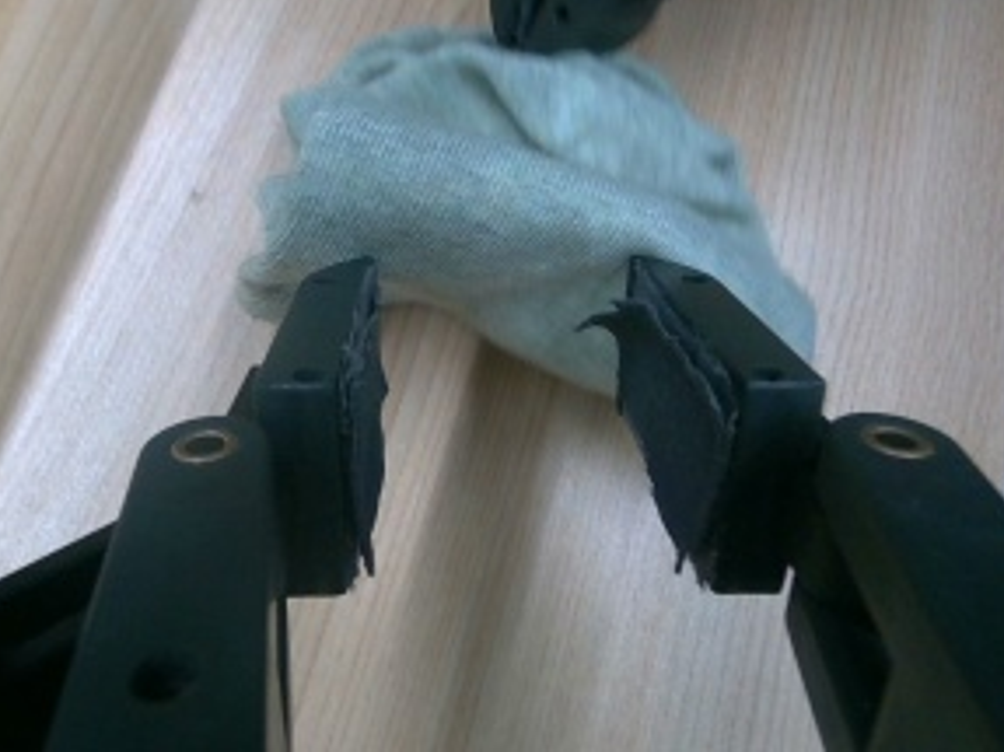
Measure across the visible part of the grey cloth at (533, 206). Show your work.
Real size ≈ 7.3 cm
Edge pixels: (298, 154), (773, 260)
Size in pixels = √((773 − 298)² + (260 − 154)²) = 487 px
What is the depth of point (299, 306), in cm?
9.3
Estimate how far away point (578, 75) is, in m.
0.118
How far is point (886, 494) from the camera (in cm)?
6.5
